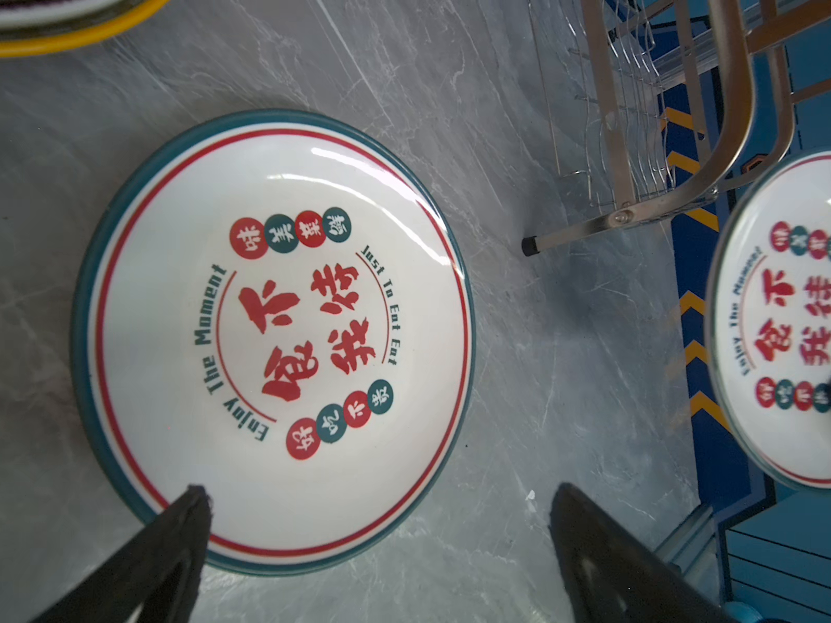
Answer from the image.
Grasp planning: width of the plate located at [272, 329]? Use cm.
19
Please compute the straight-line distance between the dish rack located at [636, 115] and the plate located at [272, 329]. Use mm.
654
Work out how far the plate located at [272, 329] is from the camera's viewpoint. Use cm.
16
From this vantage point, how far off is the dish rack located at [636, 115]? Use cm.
54
